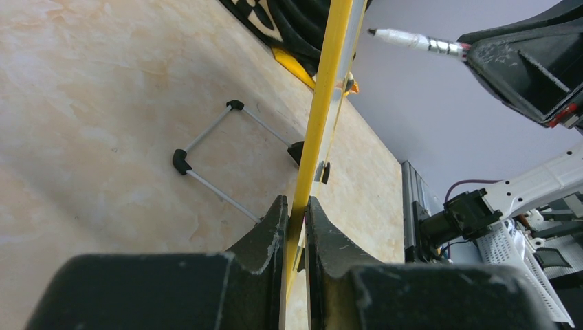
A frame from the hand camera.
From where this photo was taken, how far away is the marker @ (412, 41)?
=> The marker @ (412, 41) sits about 0.19 meters away.
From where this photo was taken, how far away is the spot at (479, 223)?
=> The spot at (479, 223) sits about 0.56 meters away.
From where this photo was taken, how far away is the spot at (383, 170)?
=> The spot at (383, 170) sits about 0.70 meters away.
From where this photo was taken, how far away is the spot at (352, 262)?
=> The spot at (352, 262) sits about 0.08 meters away.
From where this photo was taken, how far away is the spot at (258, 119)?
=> The spot at (258, 119) sits about 0.41 meters away.
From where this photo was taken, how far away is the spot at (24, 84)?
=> The spot at (24, 84) sits about 0.21 meters away.
